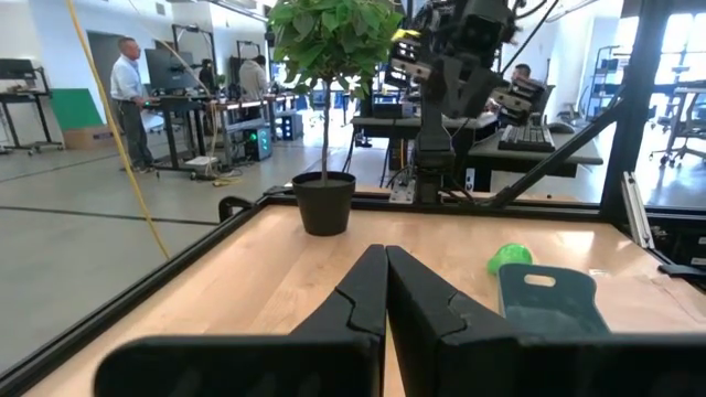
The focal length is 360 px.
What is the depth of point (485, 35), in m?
0.401
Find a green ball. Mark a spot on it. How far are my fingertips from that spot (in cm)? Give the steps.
Where the fingertips would meet: pixel (389, 264), depth ≈ 11.0 cm
Green ball: pixel (513, 253), depth ≈ 49.7 cm
Ahead = object depth - fingertip depth = 49.7 - 11.0 = 38.7 cm
Right of the fingertips ≈ 21.0 cm
Down from the fingertips ≈ 5.2 cm
Straight-line distance = √(ahead² + right² + down²) = √(38.7² + 21.0² + 5.2²) = 44.3 cm
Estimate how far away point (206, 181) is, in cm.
433.9
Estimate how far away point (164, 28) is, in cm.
516.7
